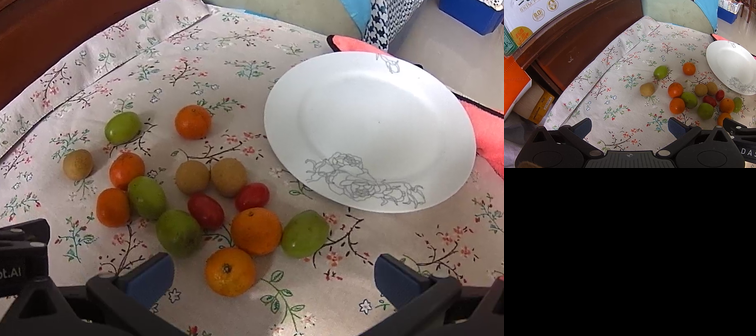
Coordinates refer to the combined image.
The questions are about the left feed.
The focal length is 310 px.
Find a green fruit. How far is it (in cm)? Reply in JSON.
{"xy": [304, 233], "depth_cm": 19.5}
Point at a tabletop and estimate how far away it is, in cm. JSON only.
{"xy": [464, 249], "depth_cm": 21.7}
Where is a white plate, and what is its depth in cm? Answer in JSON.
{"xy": [369, 131], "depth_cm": 27.5}
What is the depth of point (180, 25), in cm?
40.5
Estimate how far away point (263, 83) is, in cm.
32.7
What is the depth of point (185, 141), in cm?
26.7
